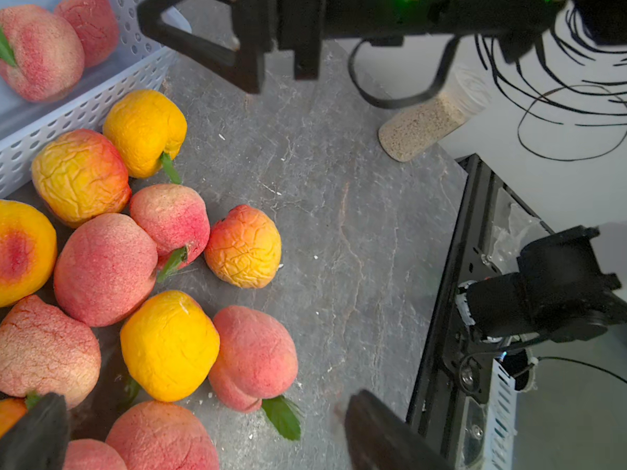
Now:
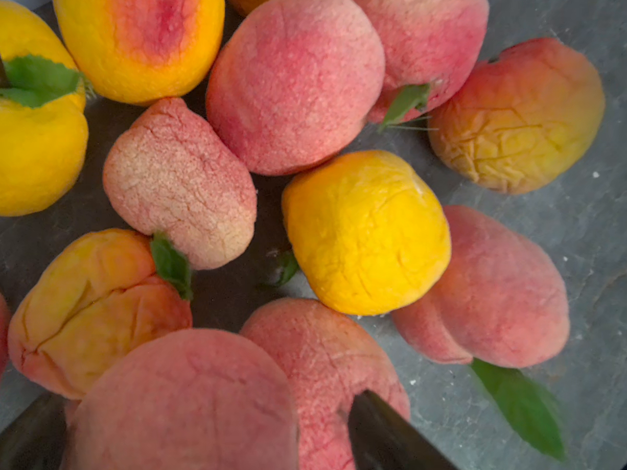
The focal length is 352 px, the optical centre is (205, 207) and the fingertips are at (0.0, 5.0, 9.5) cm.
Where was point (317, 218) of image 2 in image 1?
[134, 345]
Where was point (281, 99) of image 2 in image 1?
[95, 283]
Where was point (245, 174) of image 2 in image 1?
[87, 332]
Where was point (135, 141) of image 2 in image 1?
[5, 335]
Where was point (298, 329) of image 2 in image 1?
[135, 421]
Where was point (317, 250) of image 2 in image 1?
[138, 365]
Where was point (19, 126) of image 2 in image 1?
out of view
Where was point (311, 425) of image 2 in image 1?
out of view
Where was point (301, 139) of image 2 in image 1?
[114, 301]
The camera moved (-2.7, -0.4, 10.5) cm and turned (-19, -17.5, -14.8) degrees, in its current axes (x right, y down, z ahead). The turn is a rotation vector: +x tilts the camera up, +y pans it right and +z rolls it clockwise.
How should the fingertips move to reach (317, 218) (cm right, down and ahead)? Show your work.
In image 1: (134, 345)
Lens distortion: small
Without the rotation = (134, 345) rotated by (19, 17.5, 14.8) degrees = (228, 213)
Shift in x = 228 - 317 = -89 px
Pixels from centre = 228 - 205 = 23 px
Depth = (focal length * move right - pixels from centre * move ahead) / shift = (352 * (-2.7) - 23 * 10.5) / (-89) = (-950.4 - 241.5) / (-89) = -1191.9 / (-89) = 13.4 cm
Right of the camera = (x - centre x) * depth / focal length = (317 - 205) * 13.4 / 352 = 4.3 cm
Down from the camera = (y - centre y) * depth / focal length = (218 - 207) * 13.4 / 352 = 0.4 cm
Offset = (right, down, depth) - fingertips = (4.3, 0.4, 13.4) - (0.0, 5.0, 9.5) = (4.3, -4.6, 3.9) cm
Between the fingers? no
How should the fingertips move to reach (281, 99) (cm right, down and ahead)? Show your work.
In image 1: (95, 283)
Lens distortion: small
Without the rotation = (95, 283) rotated by (19, 17.5, 14.8) degrees = (206, 149)
Shift in x = 206 - 281 = -75 px
Pixels from centre = 206 - 205 = 1 px
Depth = (focal length * move right - pixels from centre * move ahead) / shift = (352 * (-2.7) - 1 * 10.5) / (-75) = (-950.4 - 10.5) / (-75) = -960.9 / (-75) = 12.8 cm
Right of the camera ≈ 2.8 cm
Down from the camera ≈ -3.7 cm
Offset = (right, down, depth) - fingertips = (2.8, -3.7, 12.8) - (0.0, 5.0, 9.5) = (2.8, -8.7, 3.3) cm
Between the fingers? no
